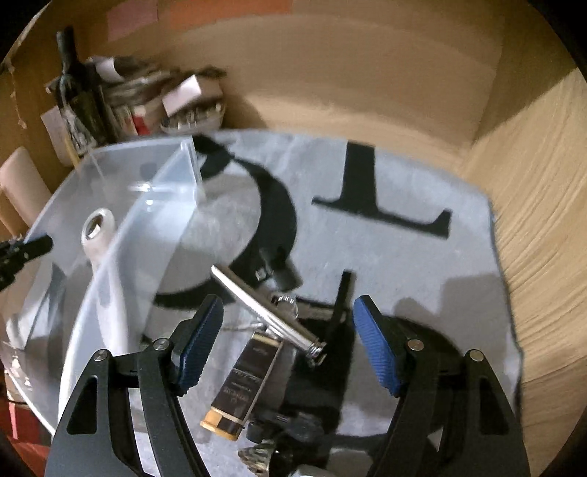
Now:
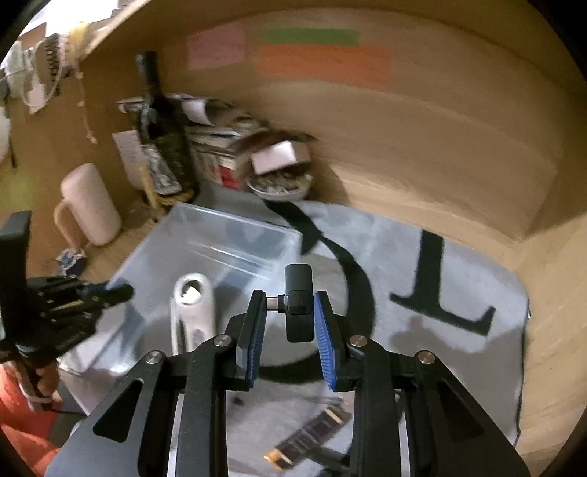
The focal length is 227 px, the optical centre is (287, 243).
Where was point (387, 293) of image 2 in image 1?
[310, 198]
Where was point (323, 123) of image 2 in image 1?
[231, 57]
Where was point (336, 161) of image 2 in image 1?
[249, 92]
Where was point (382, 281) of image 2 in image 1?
[302, 187]
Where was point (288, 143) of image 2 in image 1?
[194, 77]
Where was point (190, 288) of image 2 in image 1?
[96, 226]
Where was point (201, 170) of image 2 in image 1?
[117, 126]
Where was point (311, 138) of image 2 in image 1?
[221, 74]
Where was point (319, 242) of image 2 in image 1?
[231, 164]
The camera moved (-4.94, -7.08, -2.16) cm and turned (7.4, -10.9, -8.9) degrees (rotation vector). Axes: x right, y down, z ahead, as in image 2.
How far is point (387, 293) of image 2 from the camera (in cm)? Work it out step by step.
Match in image 1: (310, 198)
Lens distortion: too large to triangulate
Estimated depth ≈ 25.5 cm
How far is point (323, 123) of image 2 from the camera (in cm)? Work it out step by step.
Match in image 1: (231, 57)
Lens distortion: too large to triangulate
Estimated depth ≈ 32.6 cm
